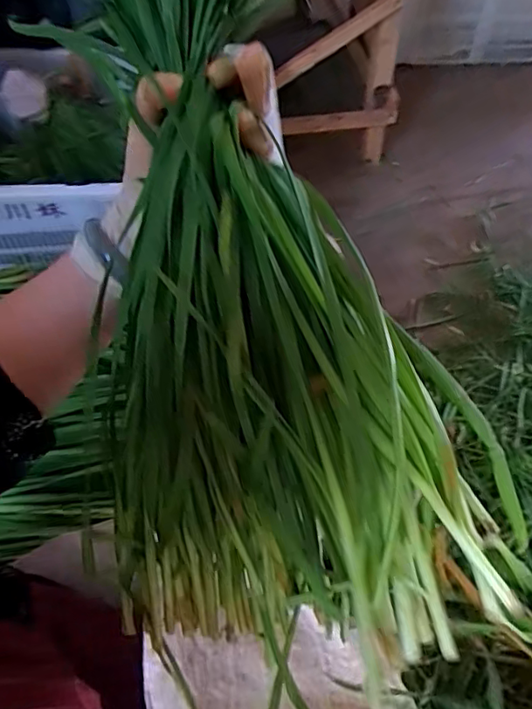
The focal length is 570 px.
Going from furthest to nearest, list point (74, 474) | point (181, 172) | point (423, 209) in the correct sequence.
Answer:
point (423, 209)
point (74, 474)
point (181, 172)

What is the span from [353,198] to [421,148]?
26.0 centimetres

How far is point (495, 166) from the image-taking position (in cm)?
159.8

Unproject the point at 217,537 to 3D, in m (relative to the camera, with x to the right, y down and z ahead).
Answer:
(-0.025, 0.095, 0.301)

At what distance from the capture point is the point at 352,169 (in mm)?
1529

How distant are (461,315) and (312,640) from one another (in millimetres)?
933

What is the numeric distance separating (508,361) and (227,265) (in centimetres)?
103.4

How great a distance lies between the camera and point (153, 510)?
1.005 ft

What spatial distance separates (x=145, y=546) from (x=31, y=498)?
32.9cm

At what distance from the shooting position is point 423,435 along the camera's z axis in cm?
23.4

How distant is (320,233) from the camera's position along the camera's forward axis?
27.6cm

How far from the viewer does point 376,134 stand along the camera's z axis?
149.5cm

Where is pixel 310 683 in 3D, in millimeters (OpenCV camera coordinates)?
(36, 257, 454)

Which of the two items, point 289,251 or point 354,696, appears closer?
point 289,251

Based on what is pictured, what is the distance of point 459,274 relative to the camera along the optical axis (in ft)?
4.367

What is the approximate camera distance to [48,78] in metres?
1.135

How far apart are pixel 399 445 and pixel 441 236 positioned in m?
1.300

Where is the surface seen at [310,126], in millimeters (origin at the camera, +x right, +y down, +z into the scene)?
(115, -580, 1425)

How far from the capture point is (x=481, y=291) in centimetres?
129.2

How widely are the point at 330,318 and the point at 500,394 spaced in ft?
3.177

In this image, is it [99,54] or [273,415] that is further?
[99,54]

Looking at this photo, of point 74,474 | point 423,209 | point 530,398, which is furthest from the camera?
point 423,209

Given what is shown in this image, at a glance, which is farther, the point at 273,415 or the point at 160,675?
the point at 160,675
